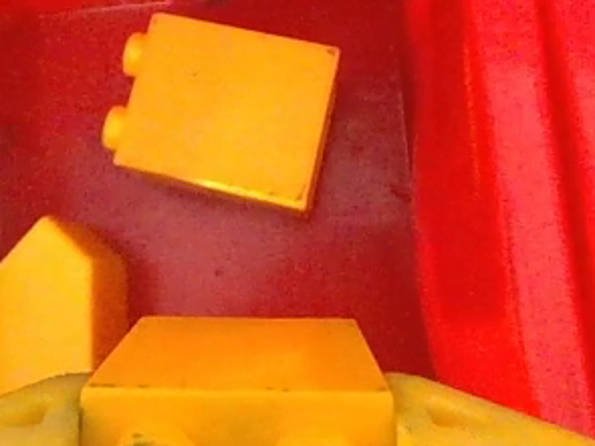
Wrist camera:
Operator: Judging by the image, which way, down or up, should the small square yellow lego @ (x=226, y=109) go to reach the yellow brick @ (x=47, y=311)?
Robot: Down.
Operator: Would a person carrying the small square yellow lego @ (x=226, y=109) over to the yellow brick @ (x=47, y=311) have to move it toward the right or the left side of the photo?
Robot: Left.
Operator: Would a finger opening of 60 millimeters be wide enough for the small square yellow lego @ (x=226, y=109)?
Robot: Yep.
